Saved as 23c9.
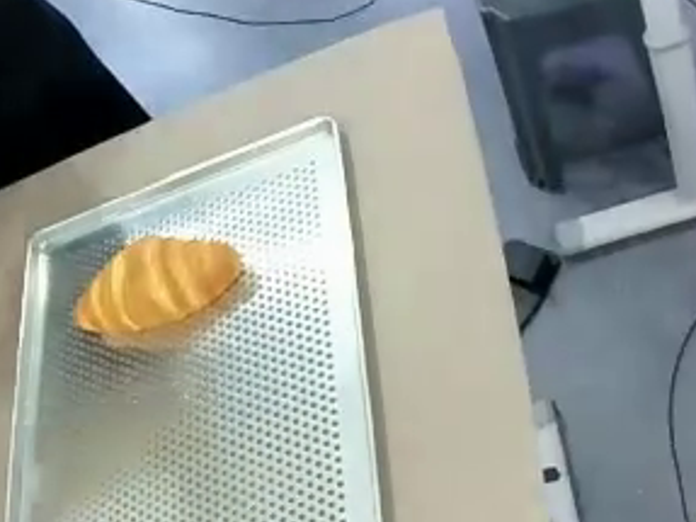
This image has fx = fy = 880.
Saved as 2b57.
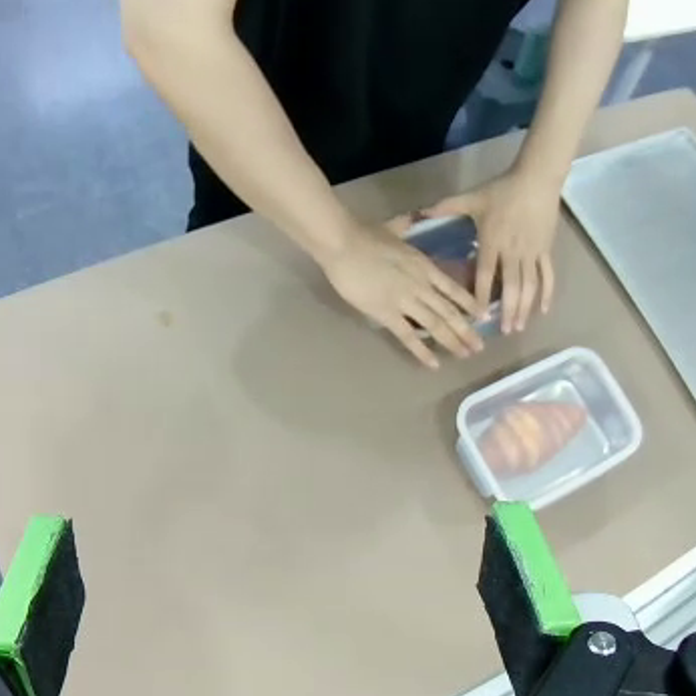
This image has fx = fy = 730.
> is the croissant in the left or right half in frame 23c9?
left
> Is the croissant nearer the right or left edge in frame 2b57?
right
